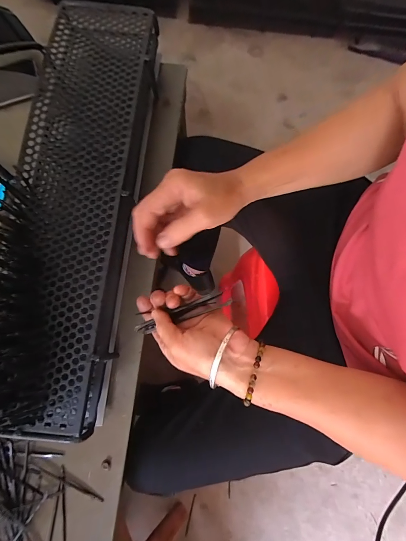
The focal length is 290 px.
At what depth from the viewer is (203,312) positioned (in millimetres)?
313

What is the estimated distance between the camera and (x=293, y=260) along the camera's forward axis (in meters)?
0.454

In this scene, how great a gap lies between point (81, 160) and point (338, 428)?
0.437m

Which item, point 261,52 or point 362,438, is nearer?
point 362,438

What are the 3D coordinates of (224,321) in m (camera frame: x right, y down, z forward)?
(0.022, 0.054, 0.292)

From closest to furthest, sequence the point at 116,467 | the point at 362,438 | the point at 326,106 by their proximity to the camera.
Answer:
the point at 362,438 < the point at 116,467 < the point at 326,106

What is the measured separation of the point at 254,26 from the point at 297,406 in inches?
61.65

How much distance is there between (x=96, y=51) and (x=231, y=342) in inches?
18.30

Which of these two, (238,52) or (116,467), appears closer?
(116,467)

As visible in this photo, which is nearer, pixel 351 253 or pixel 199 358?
pixel 199 358

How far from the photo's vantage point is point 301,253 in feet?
1.474

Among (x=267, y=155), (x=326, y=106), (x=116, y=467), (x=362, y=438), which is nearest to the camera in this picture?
(x=362, y=438)

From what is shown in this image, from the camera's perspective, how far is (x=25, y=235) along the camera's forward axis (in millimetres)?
374

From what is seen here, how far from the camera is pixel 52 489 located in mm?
369

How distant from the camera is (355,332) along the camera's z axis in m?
0.322

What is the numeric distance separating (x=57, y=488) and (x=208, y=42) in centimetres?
161.5

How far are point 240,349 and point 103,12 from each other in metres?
0.549

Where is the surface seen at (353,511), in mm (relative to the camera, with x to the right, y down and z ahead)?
(451, 723, 793)

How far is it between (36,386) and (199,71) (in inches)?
50.96

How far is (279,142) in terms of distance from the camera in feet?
3.842

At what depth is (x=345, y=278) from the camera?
1.085 ft

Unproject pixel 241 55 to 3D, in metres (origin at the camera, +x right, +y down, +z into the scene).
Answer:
(0.169, -0.912, 1.296)

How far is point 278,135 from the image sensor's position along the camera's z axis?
117.8cm
